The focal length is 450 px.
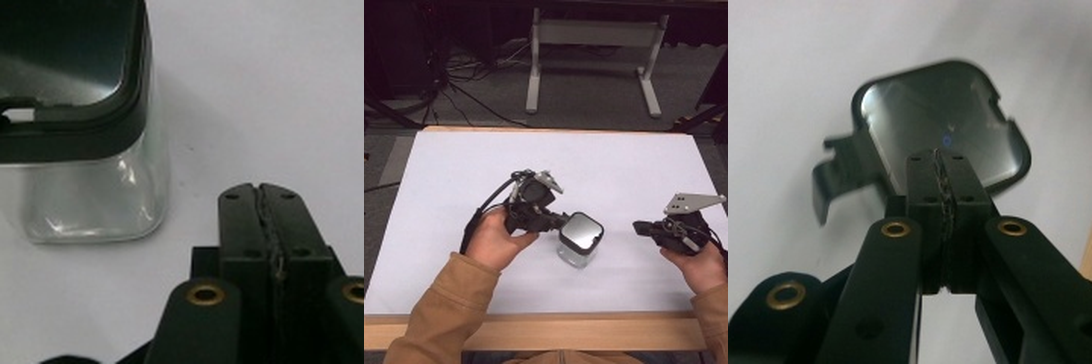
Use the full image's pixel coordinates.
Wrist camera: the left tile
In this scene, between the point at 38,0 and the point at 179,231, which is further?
the point at 179,231

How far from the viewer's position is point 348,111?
24.7cm

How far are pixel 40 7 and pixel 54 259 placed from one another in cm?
10.8

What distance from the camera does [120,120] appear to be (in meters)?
0.144

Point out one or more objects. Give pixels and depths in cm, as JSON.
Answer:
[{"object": "jar", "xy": [81, 194], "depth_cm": 17.7}]

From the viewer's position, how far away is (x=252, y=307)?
0.077 metres

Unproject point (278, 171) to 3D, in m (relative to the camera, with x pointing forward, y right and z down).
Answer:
(0.227, 0.050, -0.005)

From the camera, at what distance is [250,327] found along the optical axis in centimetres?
7.6

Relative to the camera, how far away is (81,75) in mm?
150

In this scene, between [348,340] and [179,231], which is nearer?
[348,340]

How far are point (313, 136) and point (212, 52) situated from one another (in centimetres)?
8.7

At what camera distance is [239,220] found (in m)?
0.092

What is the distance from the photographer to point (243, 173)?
22.8 centimetres

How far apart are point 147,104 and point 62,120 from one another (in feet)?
0.104

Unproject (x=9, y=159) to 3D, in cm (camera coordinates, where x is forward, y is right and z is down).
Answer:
(15.3, -5.7, -0.7)

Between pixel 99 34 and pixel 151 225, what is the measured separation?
8.6 centimetres

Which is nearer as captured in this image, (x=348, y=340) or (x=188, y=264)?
(x=348, y=340)

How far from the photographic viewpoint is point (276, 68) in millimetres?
268
